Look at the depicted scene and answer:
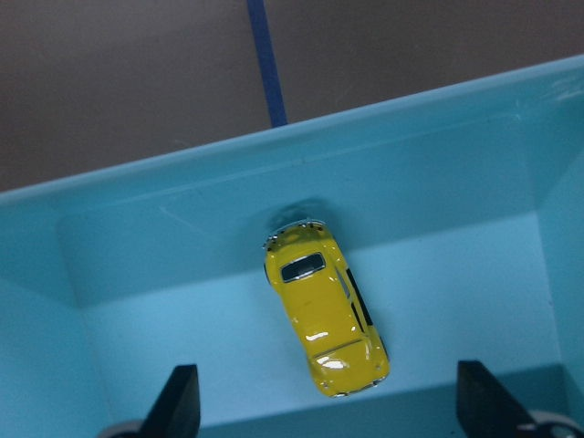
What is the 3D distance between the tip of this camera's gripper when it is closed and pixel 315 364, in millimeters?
87

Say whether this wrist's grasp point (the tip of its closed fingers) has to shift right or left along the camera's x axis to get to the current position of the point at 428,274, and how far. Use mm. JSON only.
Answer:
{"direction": "right", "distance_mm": 72}

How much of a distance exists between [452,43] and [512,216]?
0.368 ft

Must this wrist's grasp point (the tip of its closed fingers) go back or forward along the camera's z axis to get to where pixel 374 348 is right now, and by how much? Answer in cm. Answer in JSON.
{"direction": "forward", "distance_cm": 8.5}

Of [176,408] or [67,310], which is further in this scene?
[67,310]

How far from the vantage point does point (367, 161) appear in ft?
0.854

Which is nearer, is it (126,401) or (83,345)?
(83,345)

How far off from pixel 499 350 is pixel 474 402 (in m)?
0.160

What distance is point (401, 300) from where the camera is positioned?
0.270 m

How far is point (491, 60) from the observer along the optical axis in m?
0.255

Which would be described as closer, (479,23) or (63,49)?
(479,23)

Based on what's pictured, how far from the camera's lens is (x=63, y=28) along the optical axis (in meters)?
0.277

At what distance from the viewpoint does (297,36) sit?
0.265m

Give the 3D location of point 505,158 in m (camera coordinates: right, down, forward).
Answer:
(0.125, -0.035, 0.254)

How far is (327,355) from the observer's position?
241mm

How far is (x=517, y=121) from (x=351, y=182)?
0.105 metres

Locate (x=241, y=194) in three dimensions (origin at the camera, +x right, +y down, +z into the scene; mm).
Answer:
(-36, -14, 267)

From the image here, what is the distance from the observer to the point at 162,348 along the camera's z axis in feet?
0.943

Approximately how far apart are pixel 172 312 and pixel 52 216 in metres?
0.099

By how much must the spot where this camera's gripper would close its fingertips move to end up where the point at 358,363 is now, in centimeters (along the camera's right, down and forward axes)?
(2.4, 2.5, 8.3)

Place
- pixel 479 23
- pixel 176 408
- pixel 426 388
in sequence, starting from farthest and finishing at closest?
pixel 426 388 > pixel 479 23 > pixel 176 408

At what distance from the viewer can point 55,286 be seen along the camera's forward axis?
0.259m

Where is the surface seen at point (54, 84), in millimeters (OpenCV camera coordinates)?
(-163, -88, 282)

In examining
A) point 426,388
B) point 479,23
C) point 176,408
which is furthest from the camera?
point 426,388

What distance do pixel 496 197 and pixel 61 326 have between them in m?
0.277

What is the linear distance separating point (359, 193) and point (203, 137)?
0.352 feet

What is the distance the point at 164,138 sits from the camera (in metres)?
0.278
